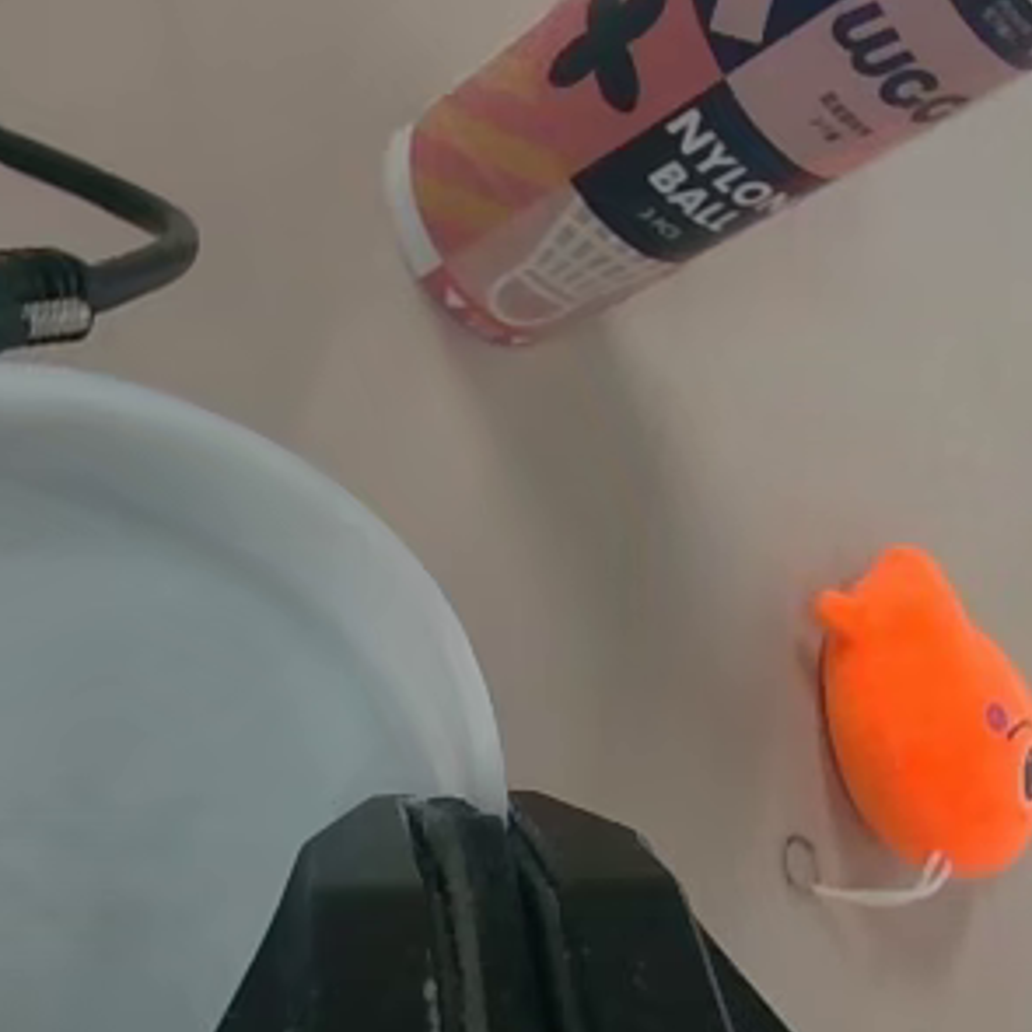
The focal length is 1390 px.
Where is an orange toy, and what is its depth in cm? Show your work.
Pixel: (935, 718)
Edges: (839, 591), (1017, 859)
Size in pixels = sqrt((1017 - 839)**2 + (859 - 591)**2) = 322 px
True size ~ 9.2 cm
Distance from the camera = focal length * true size / size in pixels = 1390 * 9.2 / 322 = 39.7 cm
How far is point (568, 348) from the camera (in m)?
0.38
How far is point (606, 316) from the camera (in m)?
0.40
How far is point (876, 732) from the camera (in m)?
0.40
